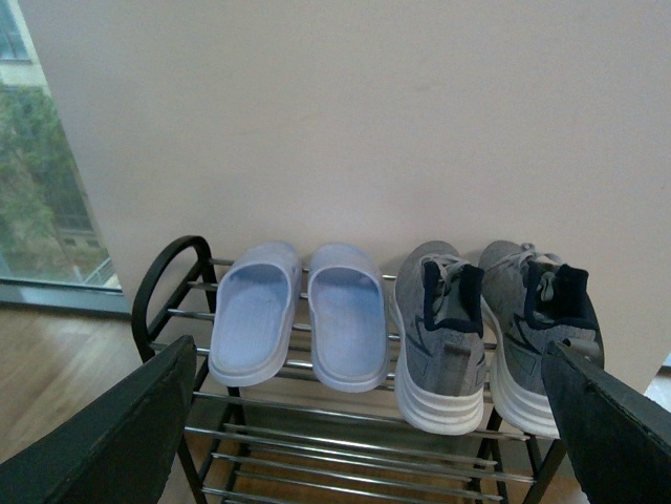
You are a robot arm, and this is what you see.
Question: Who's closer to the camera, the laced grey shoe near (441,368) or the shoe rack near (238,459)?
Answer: laced grey shoe

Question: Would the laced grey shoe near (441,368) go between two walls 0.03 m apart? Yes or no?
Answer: No.

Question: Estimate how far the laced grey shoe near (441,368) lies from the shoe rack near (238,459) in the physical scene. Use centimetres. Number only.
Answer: 59.6

